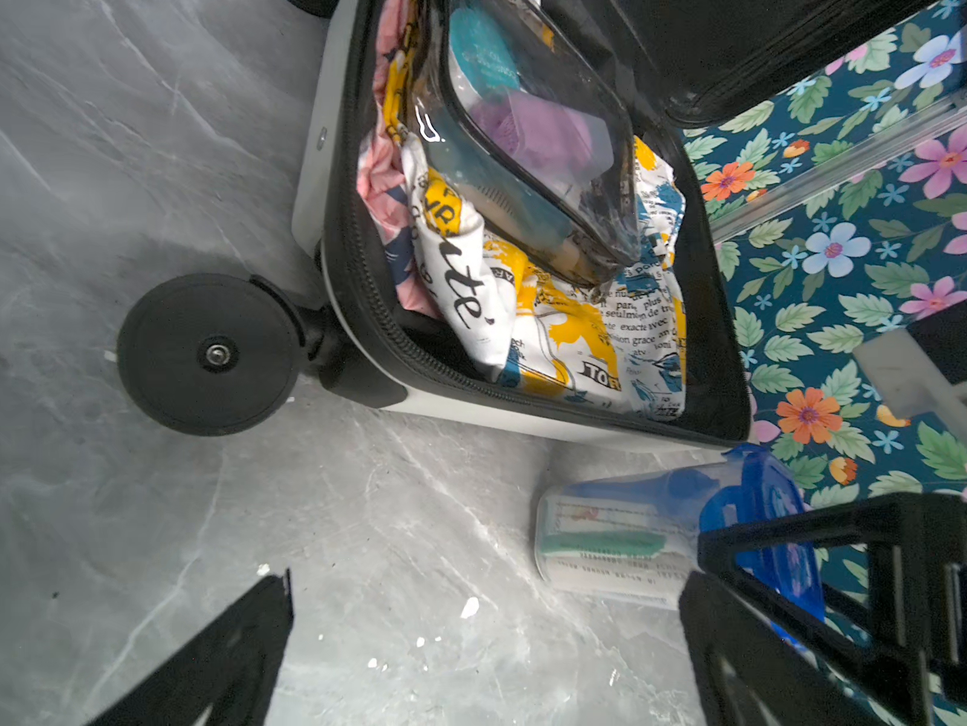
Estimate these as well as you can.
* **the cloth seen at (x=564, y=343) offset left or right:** right by 5 cm
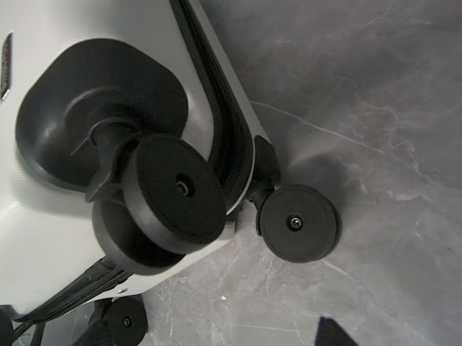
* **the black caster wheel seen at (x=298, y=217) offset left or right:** right by 7 cm
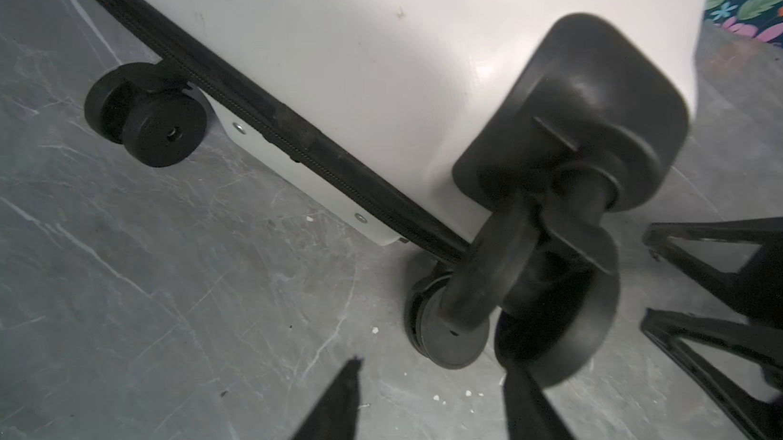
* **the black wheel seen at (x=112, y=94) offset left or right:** left by 22 cm
